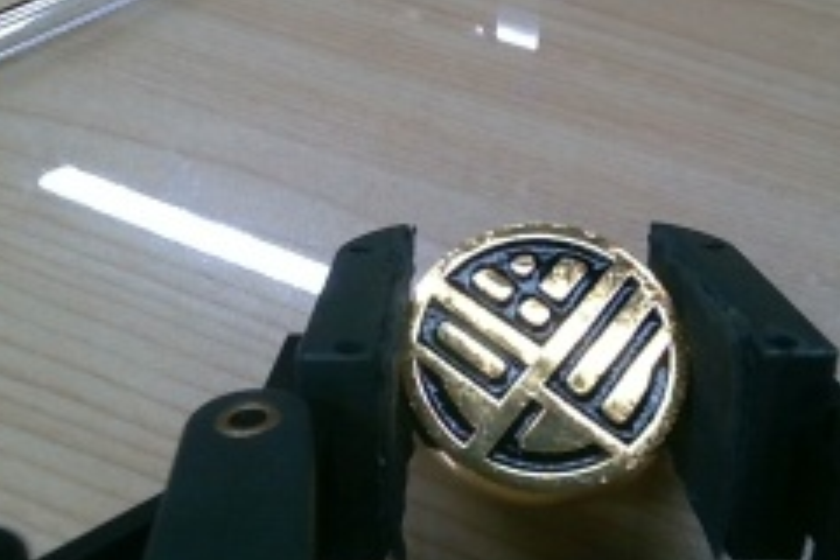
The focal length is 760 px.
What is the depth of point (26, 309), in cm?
12.4
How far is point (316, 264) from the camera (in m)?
0.127
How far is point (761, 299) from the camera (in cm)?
7.7
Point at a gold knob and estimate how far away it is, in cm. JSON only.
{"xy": [544, 386], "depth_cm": 7.9}
